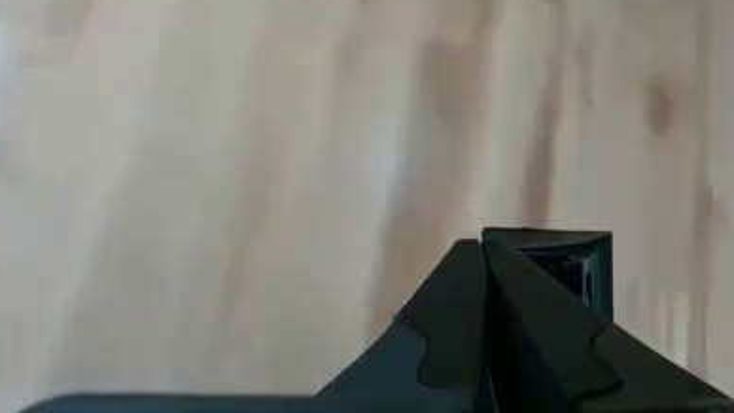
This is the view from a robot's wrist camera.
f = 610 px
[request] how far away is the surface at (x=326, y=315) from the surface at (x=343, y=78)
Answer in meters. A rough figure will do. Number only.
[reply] 0.13
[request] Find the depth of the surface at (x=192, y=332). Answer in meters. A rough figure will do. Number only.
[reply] 0.30
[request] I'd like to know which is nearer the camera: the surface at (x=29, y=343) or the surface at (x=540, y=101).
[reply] surface at (x=29, y=343)
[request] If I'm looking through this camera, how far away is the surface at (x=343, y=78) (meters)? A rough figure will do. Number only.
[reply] 0.34
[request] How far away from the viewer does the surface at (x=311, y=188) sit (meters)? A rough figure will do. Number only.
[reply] 0.32
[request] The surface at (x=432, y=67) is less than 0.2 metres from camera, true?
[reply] no
